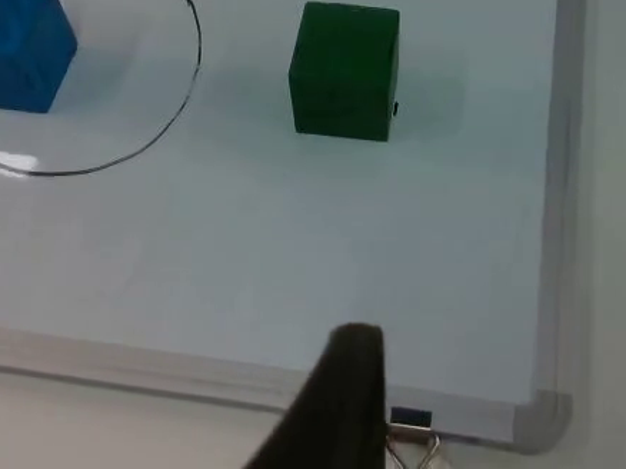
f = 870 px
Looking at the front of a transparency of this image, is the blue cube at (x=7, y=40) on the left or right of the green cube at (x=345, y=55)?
Left
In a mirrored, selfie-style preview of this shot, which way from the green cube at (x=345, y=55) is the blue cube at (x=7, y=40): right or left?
Right
